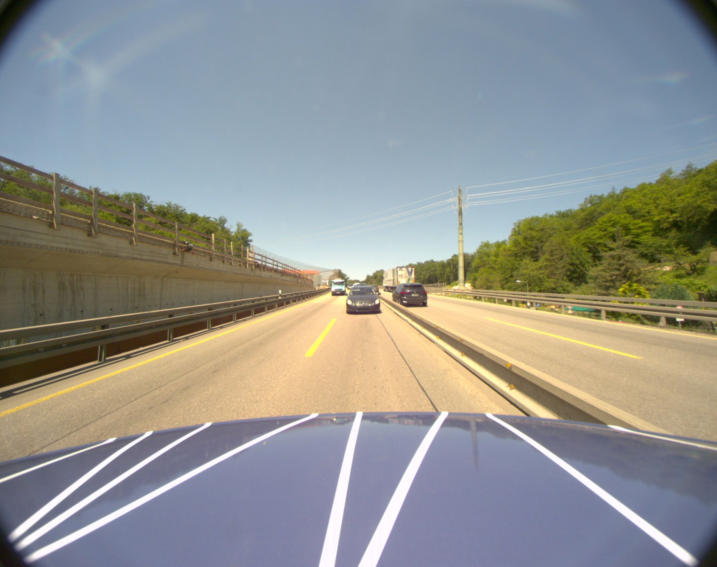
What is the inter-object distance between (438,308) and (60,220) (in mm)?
16750

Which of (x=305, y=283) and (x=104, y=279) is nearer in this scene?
(x=104, y=279)

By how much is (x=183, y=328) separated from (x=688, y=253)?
71.4 m

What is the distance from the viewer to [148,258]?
11195 millimetres

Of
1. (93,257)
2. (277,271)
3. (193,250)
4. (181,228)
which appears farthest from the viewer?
(277,271)

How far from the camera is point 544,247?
216 feet

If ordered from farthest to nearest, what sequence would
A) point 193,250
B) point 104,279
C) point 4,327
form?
point 193,250
point 104,279
point 4,327

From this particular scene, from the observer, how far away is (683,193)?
5626cm

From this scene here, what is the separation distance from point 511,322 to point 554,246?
2624 inches

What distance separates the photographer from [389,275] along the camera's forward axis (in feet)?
144

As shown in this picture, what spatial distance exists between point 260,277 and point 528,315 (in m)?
22.1

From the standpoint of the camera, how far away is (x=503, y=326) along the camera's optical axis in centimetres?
941

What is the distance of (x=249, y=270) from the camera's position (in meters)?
22.2

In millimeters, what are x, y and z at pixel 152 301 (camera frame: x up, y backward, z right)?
(-746, -12713, -10480)

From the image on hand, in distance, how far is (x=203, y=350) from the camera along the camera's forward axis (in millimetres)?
6916

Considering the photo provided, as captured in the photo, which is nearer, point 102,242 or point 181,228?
point 102,242

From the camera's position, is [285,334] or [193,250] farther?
[193,250]

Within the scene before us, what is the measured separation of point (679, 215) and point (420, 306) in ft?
265

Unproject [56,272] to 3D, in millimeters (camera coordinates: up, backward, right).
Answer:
(456, -8509, -10269)

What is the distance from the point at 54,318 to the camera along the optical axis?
28.1 feet

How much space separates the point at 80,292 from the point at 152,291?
3.28 meters

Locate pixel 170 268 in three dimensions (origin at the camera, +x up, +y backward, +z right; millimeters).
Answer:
(890, -12713, -9542)

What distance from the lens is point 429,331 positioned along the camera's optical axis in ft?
22.8
